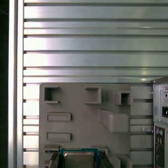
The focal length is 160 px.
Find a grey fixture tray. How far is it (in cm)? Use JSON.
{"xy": [102, 119], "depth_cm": 34.7}
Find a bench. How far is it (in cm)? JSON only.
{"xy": [102, 46], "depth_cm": 39.2}
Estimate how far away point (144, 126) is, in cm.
38.9
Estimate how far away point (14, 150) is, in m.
0.392
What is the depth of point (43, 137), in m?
0.381
